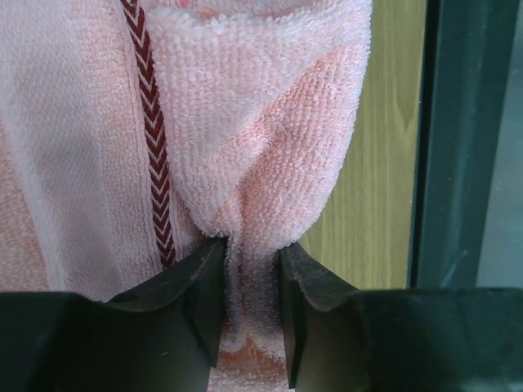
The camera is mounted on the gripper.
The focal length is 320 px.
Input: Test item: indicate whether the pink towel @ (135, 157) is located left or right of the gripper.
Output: left
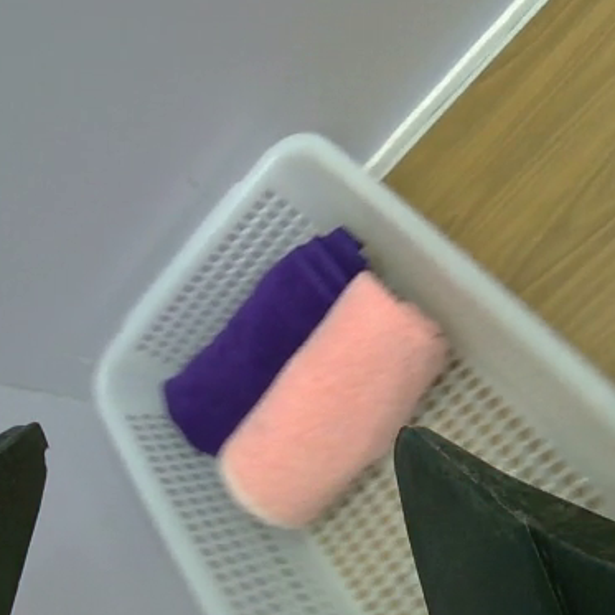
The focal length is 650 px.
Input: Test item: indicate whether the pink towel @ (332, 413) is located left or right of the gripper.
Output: right
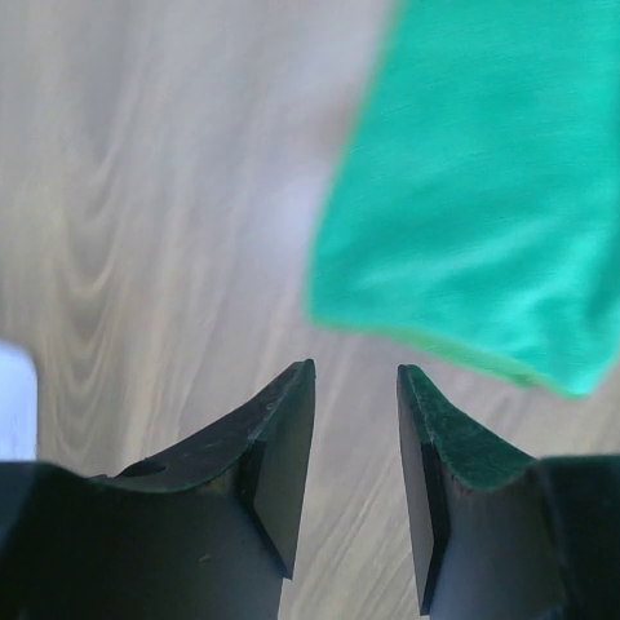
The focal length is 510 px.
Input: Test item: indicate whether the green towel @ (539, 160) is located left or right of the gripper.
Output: right
